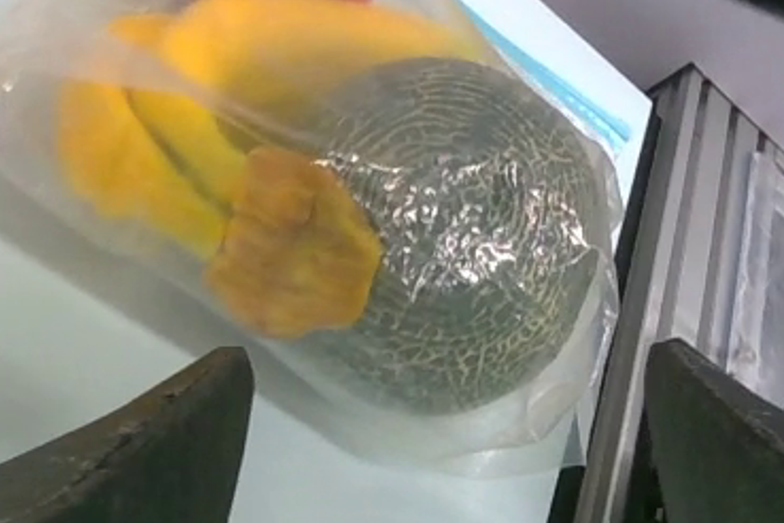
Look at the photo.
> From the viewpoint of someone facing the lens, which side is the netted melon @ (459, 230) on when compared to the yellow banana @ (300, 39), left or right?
left
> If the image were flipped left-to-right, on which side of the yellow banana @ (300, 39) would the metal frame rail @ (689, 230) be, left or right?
left
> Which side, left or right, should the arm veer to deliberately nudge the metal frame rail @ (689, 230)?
right
